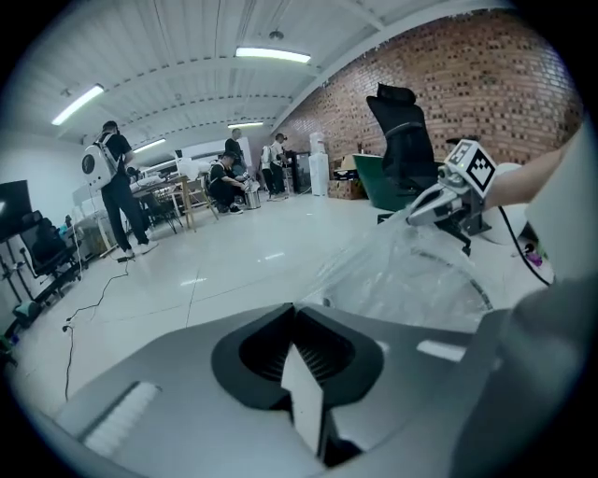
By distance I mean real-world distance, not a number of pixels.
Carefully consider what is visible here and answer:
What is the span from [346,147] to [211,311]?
116.90 inches

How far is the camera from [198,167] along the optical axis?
1.384m

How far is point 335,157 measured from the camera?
8.563ft

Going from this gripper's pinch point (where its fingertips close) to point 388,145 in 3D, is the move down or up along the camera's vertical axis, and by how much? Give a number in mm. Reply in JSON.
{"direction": "up", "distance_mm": 644}

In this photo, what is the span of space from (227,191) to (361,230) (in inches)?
85.90

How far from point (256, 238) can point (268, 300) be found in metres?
0.672

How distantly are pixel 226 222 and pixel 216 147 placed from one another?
462.7 cm

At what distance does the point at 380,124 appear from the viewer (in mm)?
713

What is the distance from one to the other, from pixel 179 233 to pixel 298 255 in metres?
1.808

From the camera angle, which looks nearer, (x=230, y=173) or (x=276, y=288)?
(x=276, y=288)

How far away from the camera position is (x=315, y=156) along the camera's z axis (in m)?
2.576

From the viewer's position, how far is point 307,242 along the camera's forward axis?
0.925 meters

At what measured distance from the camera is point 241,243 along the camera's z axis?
3.449 feet

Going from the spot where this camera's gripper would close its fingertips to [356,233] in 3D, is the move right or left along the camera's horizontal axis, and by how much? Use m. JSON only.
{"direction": "right", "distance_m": 0.427}

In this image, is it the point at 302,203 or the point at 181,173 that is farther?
the point at 302,203

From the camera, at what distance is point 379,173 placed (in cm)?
134.2

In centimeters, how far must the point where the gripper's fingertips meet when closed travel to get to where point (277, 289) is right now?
47.5

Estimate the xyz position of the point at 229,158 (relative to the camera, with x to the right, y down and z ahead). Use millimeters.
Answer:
(-1146, -1382, 2144)

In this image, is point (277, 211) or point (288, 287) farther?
point (277, 211)

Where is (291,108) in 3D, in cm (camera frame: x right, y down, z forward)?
(-12.5, -386.0, 336.0)

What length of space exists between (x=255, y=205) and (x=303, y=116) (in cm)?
285.8

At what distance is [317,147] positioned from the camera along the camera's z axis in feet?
8.304

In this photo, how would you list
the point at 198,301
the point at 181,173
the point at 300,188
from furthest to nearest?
1. the point at 300,188
2. the point at 181,173
3. the point at 198,301

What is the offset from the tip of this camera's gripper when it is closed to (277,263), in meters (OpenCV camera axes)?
(-0.105, 0.087, 0.625)

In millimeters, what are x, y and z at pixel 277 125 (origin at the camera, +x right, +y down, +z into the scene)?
(-679, -4186, 4444)

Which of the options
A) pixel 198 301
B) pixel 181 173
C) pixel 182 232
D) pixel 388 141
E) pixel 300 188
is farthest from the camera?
pixel 300 188

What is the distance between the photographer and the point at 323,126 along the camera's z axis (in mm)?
2572
